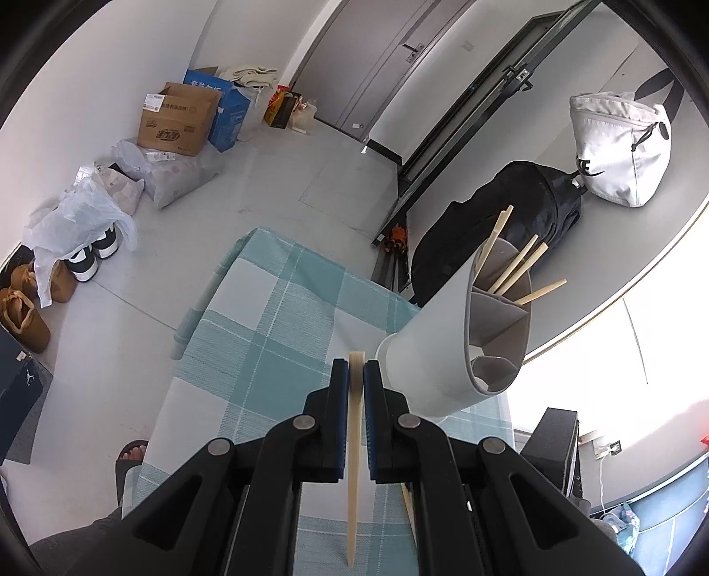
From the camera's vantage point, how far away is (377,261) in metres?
1.160

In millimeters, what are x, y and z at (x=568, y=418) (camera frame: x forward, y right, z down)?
(144, 162, 88)

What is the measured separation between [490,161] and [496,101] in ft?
0.851

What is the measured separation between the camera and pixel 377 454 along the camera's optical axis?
0.069 metres

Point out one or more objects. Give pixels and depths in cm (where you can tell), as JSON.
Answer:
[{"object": "white divided utensil holder", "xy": [448, 337], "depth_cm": 19.8}, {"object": "teal checked tablecloth", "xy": [275, 337], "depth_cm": 24.6}, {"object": "black backpack", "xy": [531, 199], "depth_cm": 42.2}, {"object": "white bag", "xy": [621, 151]}, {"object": "single chopstick", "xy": [353, 479]}]

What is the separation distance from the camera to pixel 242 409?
0.191m

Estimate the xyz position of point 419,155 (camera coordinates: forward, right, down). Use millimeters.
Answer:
(1908, 525, -1168)

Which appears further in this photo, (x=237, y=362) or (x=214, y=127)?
(x=214, y=127)

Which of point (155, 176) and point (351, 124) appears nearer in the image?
point (155, 176)

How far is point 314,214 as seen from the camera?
1.132m

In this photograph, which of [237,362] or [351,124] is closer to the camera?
[237,362]

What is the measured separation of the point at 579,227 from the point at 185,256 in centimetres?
102.0

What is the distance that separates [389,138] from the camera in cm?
209.4

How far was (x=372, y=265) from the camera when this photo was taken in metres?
1.129

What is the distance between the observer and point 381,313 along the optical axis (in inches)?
13.61

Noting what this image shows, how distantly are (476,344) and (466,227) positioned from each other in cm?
38.9

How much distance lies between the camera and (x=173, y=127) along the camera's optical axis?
63.2 cm

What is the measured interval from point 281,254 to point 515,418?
0.853m
